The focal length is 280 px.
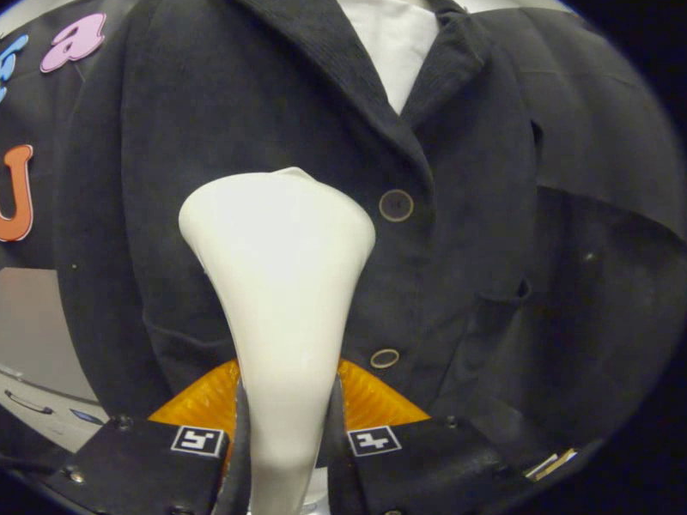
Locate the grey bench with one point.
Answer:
[11, 321]

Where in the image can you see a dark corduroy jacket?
(217,149)

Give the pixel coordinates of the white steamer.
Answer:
(279, 278)

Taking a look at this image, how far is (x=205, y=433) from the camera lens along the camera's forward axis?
61mm

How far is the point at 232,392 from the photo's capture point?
96mm

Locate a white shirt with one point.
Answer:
[391,33]

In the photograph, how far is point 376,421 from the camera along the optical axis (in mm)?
84

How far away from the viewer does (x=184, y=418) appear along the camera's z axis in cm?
7.0

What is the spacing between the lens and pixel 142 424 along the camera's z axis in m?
0.054
